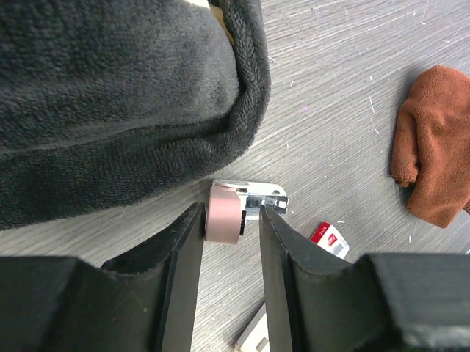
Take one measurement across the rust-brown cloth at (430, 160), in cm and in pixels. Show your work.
True size: about 15.8 cm
Edge pixels: (430, 69), (430, 222)
Apparent size = 222 - 69 = 153 px
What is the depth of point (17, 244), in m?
0.152
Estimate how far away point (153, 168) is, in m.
0.127
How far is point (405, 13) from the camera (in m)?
0.275
